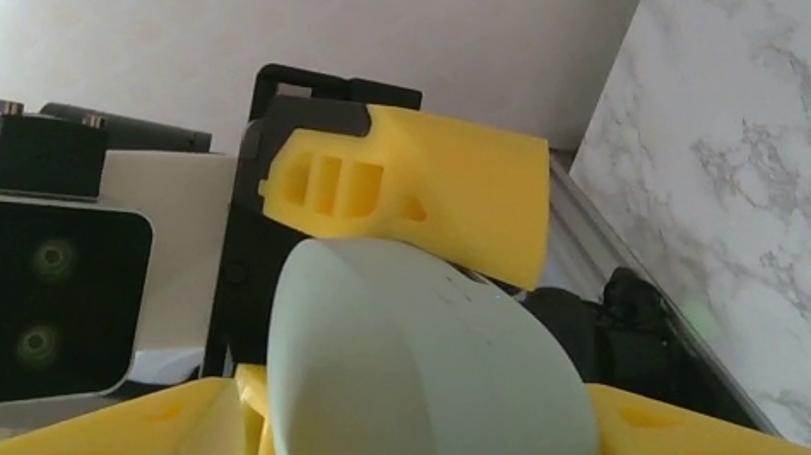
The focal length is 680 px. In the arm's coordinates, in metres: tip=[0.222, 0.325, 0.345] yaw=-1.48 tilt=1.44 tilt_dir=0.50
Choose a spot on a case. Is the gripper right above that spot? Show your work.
Case: at (432, 421)
Spot straight below the gripper: (399, 408)
Gap right in the image ≈ 0.025 m
Gap up in the image ≈ -0.010 m
Image right, in the arm's axes = (cos(yaw), sin(yaw)) = (cos(-1.48), sin(-1.48)) = (0.091, -0.996)
Image up, in the arm's axes = (-sin(yaw), cos(yaw)) = (0.996, 0.091)
Move = gap right · image right + gap up · image up = 0.025 · (0.091, -0.996) + (-0.010) · (0.996, 0.091) = (-0.008, -0.026) m
Target = tip + move = (0.222, 0.325) + (-0.008, -0.026) = (0.214, 0.299) m
Length of the move = √((-0.008)² + (-0.026)²) = 0.027 m
Lined up (within 0.02 m)? 0.027 ≥ 0.02, so no
